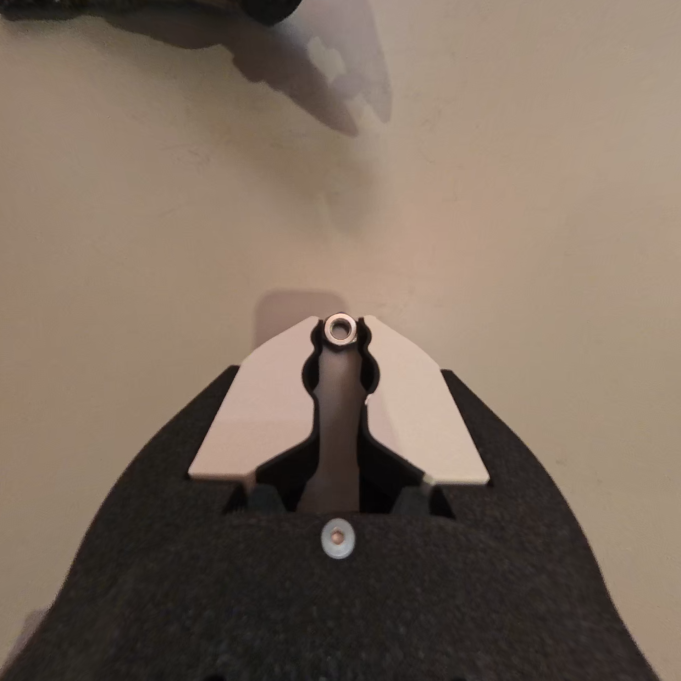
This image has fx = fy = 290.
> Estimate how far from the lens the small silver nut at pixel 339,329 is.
That's 146 millimetres.
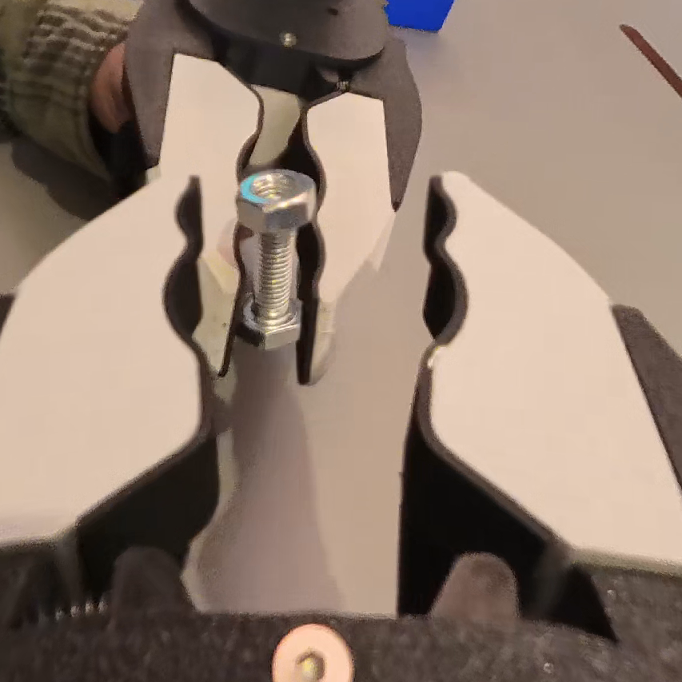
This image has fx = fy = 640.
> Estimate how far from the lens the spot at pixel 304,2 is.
That's 197 millimetres.
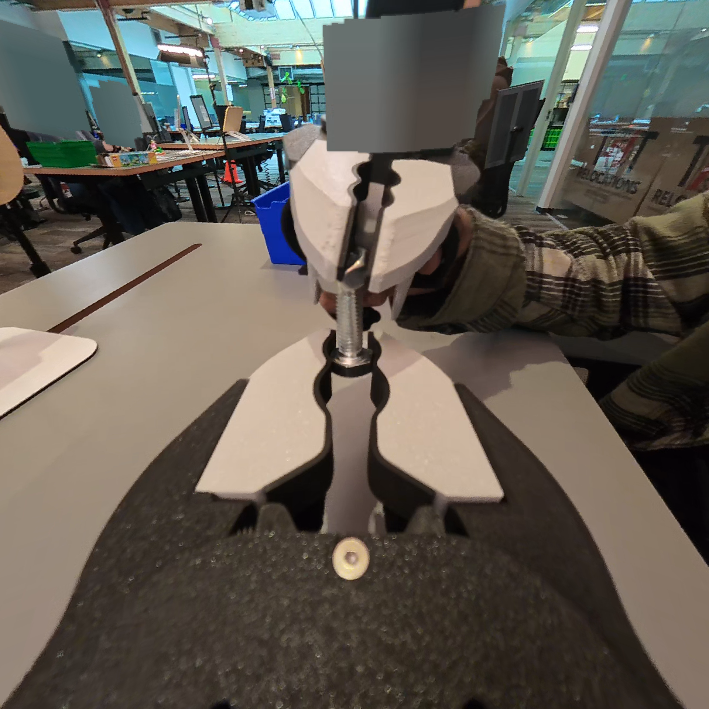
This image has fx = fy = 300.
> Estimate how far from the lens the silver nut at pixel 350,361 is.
That's 113 millimetres.
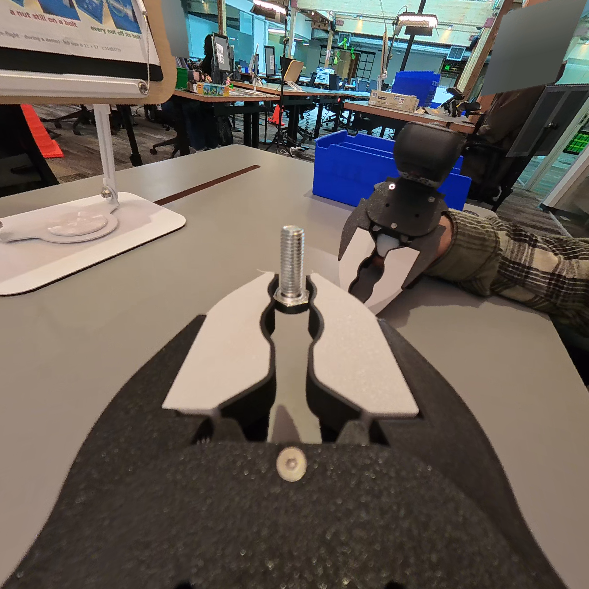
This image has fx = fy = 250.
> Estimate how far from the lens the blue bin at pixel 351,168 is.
That's 465 millimetres.
